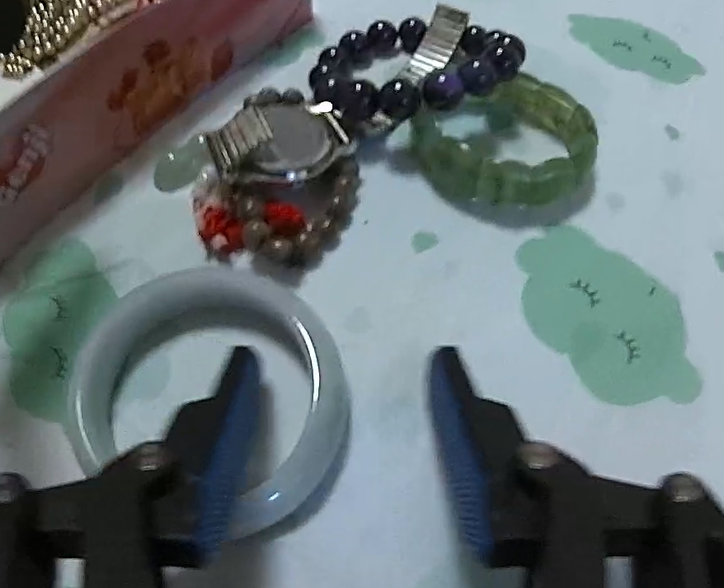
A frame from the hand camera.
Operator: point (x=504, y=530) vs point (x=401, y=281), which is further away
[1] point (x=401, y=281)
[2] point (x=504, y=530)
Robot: [1]
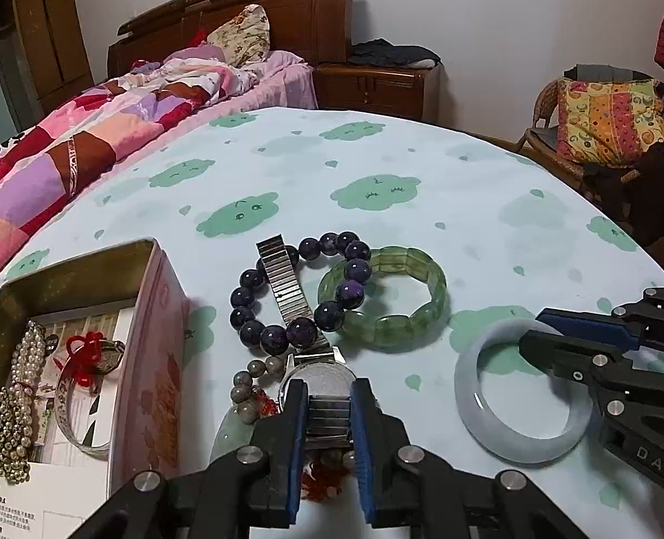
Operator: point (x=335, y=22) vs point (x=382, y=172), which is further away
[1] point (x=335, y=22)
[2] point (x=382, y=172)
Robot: [1]
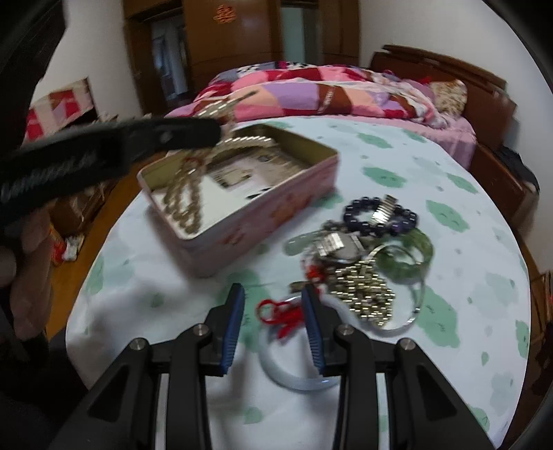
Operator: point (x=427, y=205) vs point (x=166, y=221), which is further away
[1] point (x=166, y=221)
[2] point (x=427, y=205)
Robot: [2]
